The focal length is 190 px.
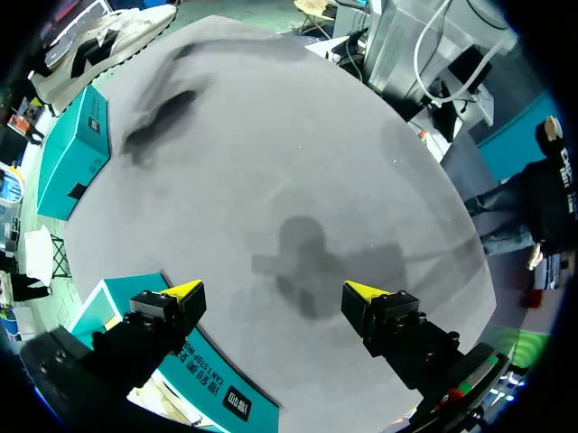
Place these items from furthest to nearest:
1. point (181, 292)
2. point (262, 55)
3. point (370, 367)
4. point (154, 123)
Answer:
point (262, 55)
point (154, 123)
point (370, 367)
point (181, 292)

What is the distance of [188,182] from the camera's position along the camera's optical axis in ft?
1.048

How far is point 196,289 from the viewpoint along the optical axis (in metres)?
0.092

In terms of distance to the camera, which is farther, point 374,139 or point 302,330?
point 374,139

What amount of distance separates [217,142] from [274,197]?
0.522 feet

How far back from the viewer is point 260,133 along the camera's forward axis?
33.4cm

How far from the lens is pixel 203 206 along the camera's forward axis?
1.020 feet

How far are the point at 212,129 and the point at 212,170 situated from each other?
0.309ft

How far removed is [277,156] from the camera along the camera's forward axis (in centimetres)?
32.5

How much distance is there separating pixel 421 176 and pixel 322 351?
15.27 inches

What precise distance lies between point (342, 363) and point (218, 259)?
294mm

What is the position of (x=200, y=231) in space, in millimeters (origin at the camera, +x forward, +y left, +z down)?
(303, 141, 26)

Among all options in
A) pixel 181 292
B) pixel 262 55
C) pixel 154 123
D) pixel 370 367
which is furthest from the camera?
pixel 262 55

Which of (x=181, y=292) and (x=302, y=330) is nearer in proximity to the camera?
(x=181, y=292)

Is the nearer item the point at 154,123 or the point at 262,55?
the point at 154,123

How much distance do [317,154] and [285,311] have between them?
0.272 m

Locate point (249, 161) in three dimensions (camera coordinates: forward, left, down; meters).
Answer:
(0.324, 0.059, -0.096)

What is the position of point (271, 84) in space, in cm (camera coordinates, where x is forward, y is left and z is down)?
(35.9, 2.6, -30.0)

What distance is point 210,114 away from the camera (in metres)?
0.347

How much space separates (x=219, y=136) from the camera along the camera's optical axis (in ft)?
1.099

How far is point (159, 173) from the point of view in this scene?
0.325m

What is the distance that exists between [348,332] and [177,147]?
0.479 meters

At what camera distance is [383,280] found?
0.284 meters
